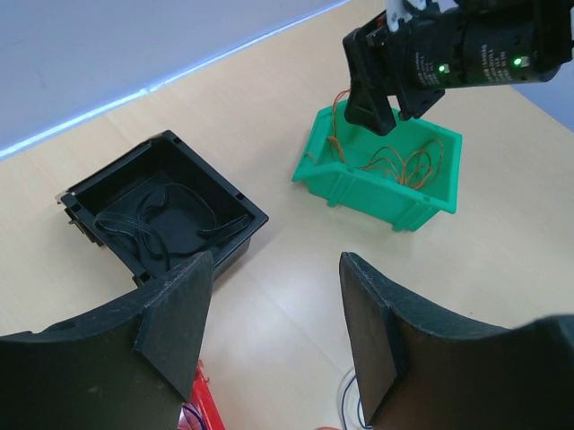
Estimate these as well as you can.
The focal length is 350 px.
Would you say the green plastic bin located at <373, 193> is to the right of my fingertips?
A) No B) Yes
B) Yes
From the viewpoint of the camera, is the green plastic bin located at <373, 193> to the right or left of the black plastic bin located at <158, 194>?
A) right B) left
A) right
